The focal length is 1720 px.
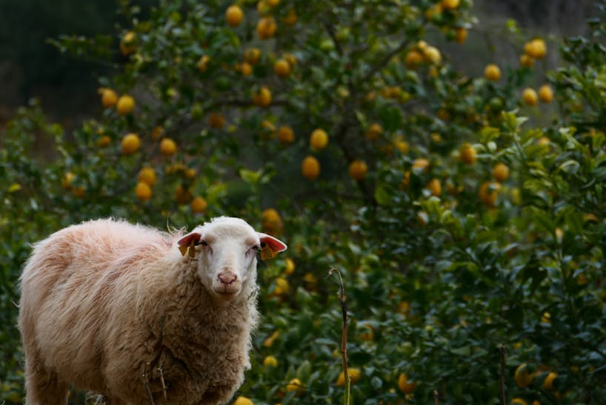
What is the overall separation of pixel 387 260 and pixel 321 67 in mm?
2467

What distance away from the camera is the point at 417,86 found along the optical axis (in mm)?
11460

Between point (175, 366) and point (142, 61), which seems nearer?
point (175, 366)

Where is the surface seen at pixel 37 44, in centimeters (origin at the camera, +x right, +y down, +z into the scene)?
(-512, -304, 3325)

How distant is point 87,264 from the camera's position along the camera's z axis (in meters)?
6.76

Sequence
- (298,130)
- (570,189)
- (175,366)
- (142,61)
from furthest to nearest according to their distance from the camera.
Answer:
(298,130) → (142,61) → (570,189) → (175,366)

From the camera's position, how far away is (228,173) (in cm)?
2280

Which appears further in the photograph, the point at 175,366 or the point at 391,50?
the point at 391,50

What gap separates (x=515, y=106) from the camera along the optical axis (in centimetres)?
1148

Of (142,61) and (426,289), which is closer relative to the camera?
(426,289)

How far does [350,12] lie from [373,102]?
80 cm

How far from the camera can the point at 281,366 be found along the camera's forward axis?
354 inches

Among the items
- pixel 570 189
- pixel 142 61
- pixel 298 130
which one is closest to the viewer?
pixel 570 189

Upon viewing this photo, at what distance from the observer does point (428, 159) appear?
464 inches

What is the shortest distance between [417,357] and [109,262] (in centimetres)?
223

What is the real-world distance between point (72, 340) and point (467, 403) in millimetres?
2492

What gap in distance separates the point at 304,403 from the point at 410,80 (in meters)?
3.94

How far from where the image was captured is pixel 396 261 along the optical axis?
9781 mm

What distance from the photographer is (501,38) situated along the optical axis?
42.0 feet

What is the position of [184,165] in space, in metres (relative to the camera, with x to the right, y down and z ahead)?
(-0.79, -0.25, 11.58)

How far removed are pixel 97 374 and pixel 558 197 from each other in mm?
3371

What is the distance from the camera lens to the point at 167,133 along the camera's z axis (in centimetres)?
1216

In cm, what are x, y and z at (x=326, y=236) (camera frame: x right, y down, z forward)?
(17, 24, 1227)
